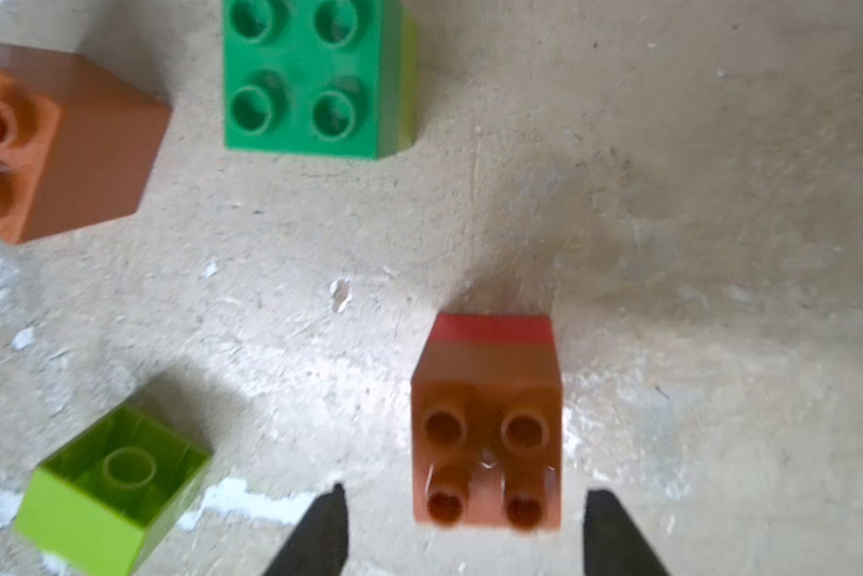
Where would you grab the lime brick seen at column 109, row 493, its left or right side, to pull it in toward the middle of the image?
right
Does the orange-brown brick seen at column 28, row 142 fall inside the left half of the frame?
yes
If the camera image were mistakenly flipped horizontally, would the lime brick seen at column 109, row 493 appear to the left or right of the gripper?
right
